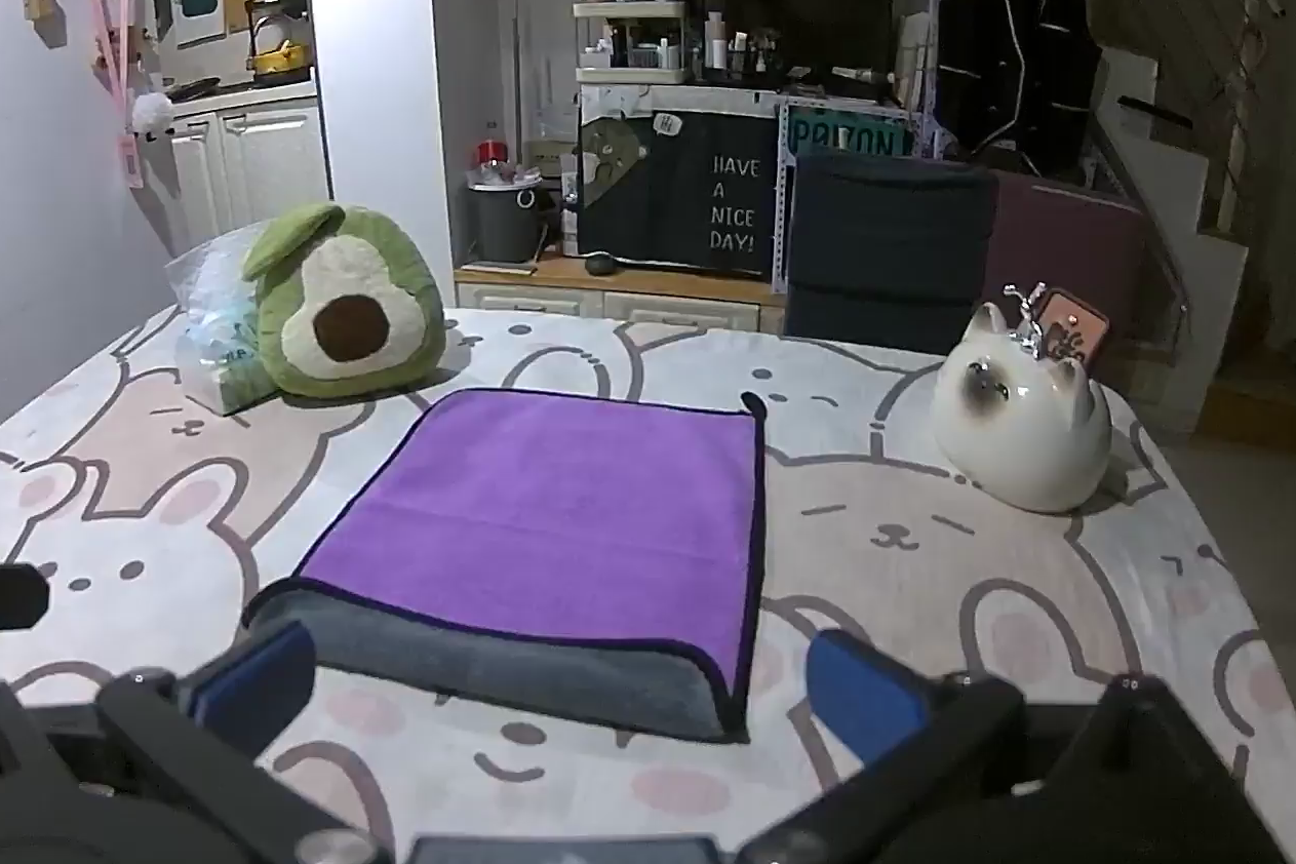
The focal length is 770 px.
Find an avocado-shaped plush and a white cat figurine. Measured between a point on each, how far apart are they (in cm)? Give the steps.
Avocado-shaped plush: pixel (349, 303), depth: about 66.0 cm
White cat figurine: pixel (1022, 419), depth: about 49.3 cm
Gap in the image plane: about 54.4 cm
Depth gap = 66.0 - 49.3 = 16.7 cm
Distance = sqrt(gap in the image plane^2 + depth gap^2) = sqrt(54.4^2 + 16.7^2) = 56.9 cm
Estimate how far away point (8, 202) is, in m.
0.903
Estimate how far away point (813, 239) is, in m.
1.257
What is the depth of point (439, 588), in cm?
47.1
